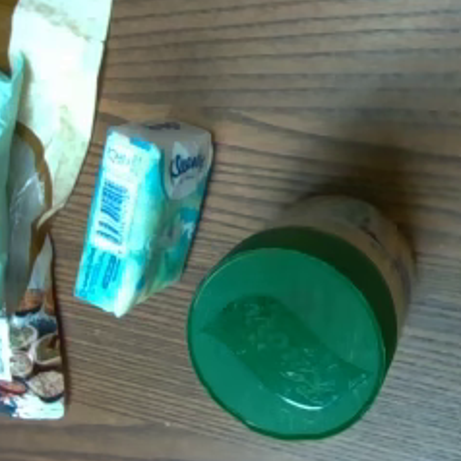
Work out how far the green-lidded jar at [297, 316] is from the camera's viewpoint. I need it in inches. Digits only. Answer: 7.6
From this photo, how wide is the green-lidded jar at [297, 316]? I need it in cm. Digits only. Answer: 6.0
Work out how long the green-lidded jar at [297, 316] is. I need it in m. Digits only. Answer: 0.091
